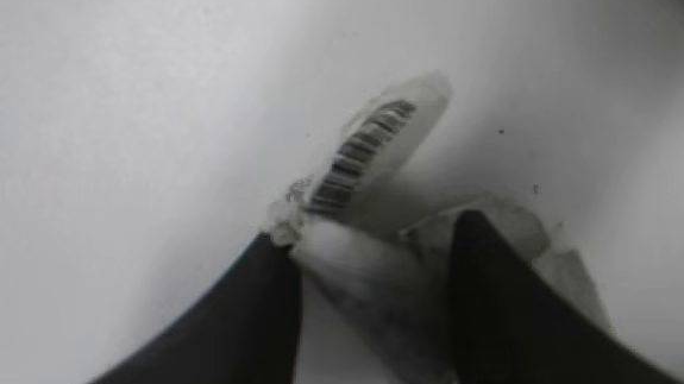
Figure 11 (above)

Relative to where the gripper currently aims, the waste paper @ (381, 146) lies 0.001 m to the right and 0.028 m up.
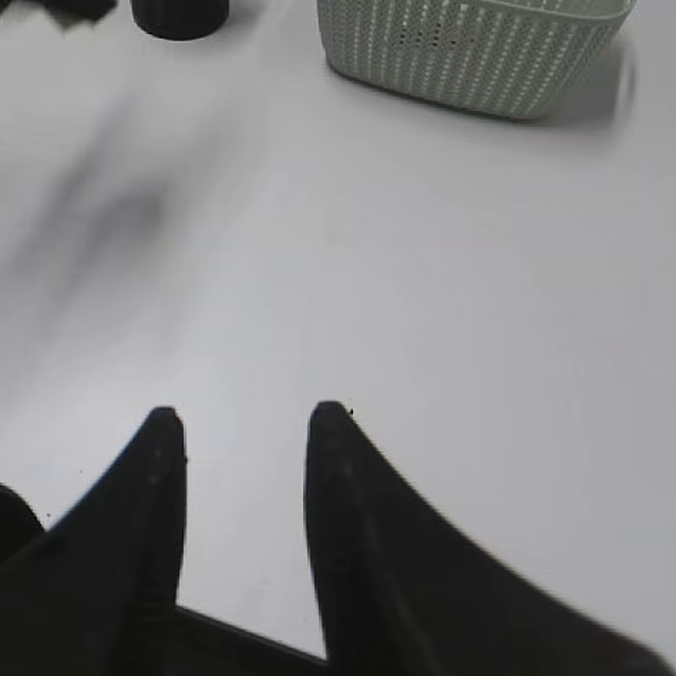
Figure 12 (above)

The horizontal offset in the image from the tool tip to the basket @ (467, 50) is 0.142 m to the right.
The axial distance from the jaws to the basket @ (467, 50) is 0.361 m.
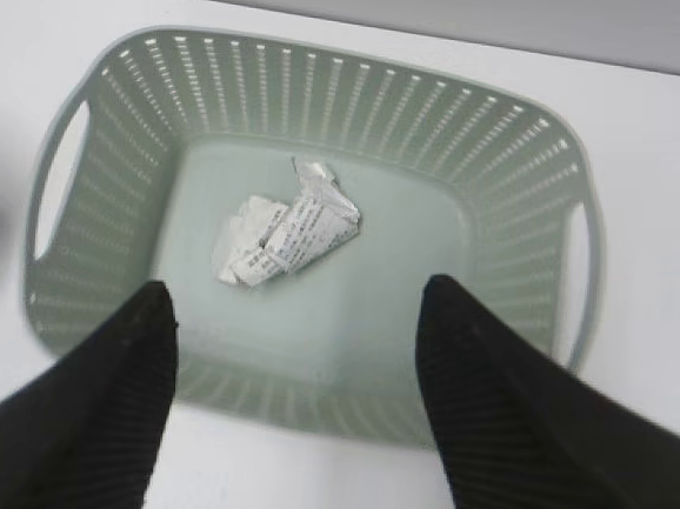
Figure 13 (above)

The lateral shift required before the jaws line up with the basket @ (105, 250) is 0.084 m to the left.
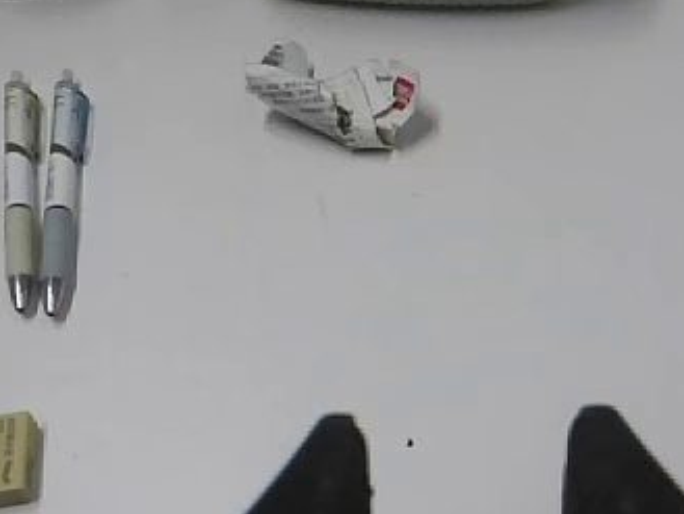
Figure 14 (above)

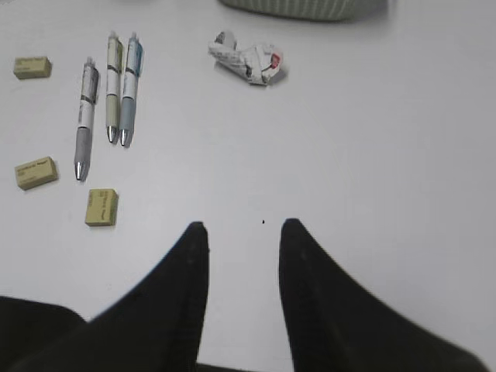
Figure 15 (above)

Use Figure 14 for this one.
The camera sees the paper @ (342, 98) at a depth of 0.441 m.
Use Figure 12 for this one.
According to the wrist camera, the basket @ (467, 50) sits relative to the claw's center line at 0.042 m up.
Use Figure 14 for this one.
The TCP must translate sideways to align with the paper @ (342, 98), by 0.050 m to the left.
